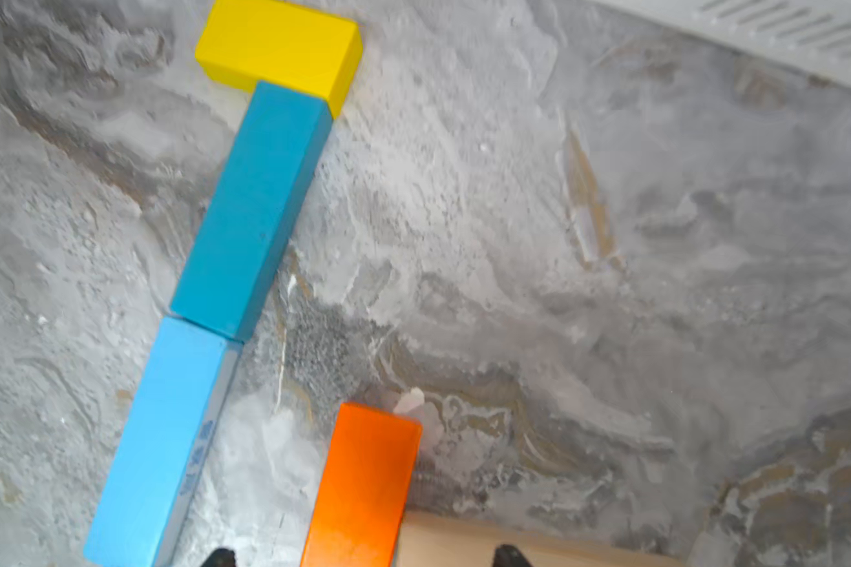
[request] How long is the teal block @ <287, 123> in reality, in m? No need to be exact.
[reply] 0.09 m.
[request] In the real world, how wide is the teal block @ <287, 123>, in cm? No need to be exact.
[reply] 3 cm.
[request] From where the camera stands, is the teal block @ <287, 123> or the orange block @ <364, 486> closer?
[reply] The orange block.
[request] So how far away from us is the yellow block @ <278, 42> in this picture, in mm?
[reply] 172 mm.
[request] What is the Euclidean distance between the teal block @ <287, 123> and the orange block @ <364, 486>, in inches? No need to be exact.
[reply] 5 in.
